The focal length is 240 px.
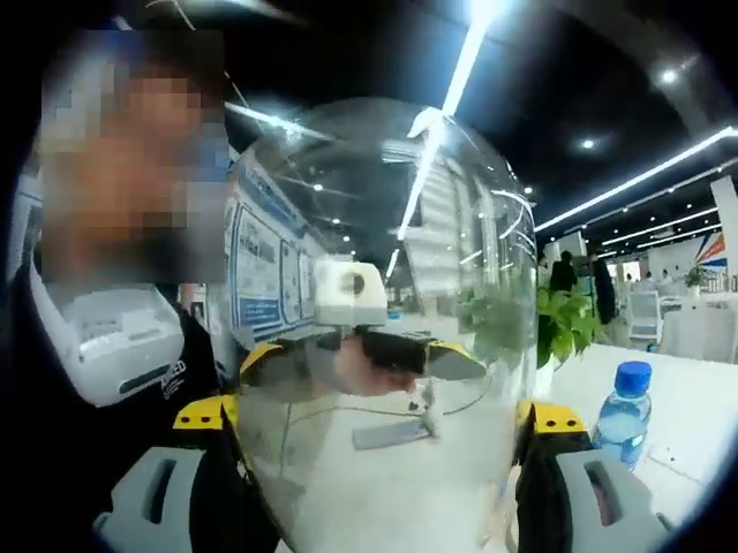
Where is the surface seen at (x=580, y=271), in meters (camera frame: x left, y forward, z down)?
(-3.217, 2.896, -0.197)

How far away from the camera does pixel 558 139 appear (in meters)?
1.954

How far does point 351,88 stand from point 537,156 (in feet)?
8.068

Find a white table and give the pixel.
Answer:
(693, 398)

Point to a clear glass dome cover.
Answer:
(386, 322)

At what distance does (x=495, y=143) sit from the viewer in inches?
94.50

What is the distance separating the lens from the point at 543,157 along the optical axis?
7.757ft

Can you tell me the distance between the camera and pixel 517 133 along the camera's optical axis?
6.924 feet

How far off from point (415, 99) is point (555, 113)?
1.555 m

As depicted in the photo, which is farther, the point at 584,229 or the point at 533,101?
the point at 584,229

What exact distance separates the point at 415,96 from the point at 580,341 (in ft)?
7.879

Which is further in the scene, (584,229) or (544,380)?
(584,229)

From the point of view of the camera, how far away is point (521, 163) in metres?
2.627

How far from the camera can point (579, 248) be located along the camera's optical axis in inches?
136.59

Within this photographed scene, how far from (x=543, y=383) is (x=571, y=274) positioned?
12.237 feet

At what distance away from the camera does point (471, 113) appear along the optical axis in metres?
1.996

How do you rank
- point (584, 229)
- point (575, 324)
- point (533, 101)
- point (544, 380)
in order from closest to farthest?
point (575, 324) < point (544, 380) < point (533, 101) < point (584, 229)

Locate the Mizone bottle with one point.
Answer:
(623, 413)

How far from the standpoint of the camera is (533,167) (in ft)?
8.635

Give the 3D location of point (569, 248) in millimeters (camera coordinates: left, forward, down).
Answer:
(-3820, 3760, -712)
